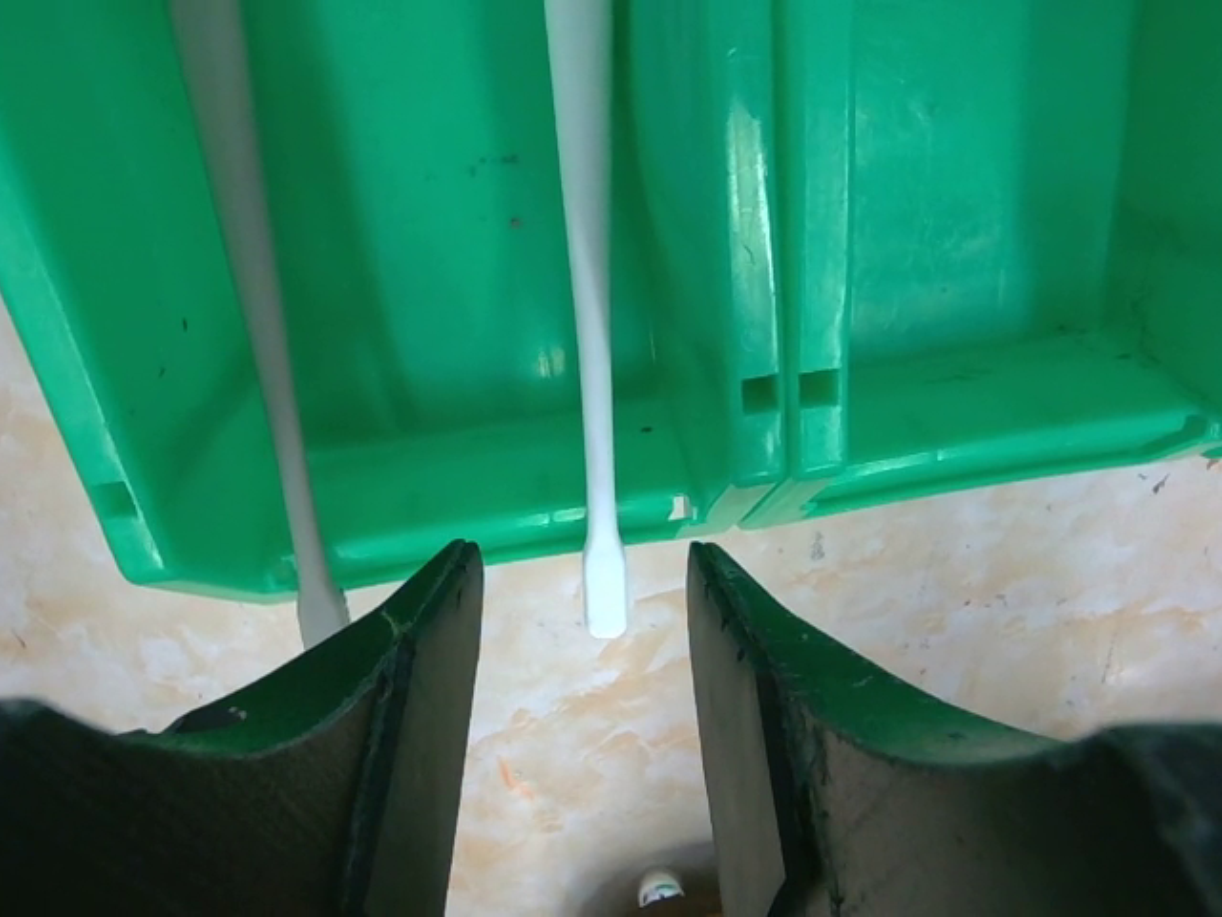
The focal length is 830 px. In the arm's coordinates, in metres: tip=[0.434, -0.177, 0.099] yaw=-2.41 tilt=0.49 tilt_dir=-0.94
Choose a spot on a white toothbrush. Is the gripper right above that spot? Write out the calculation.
White toothbrush: pixel (577, 115)
Going straight down, the gripper lands at: (572, 466)
Gap right in the image ~ 0.001 m
Gap up in the image ~ 0.076 m
Image right, in the arm's axes = (cos(yaw), sin(yaw)) = (cos(-2.41), sin(-2.41)) = (-0.744, -0.668)
Image up, in the arm's axes = (-sin(yaw), cos(yaw)) = (0.668, -0.744)
Move = gap right * image right + gap up * image up = 0.001 * (-0.744, -0.668) + 0.076 * (0.668, -0.744) = (0.050, -0.057) m
Goal = tip + move = (0.434, -0.177) + (0.050, -0.057) = (0.484, -0.234) m
Distance to move = sqrt(0.050**2 + (-0.057)**2) = 0.076 m
Lined up (within 0.02 m)? 0.076 >= 0.02, so no
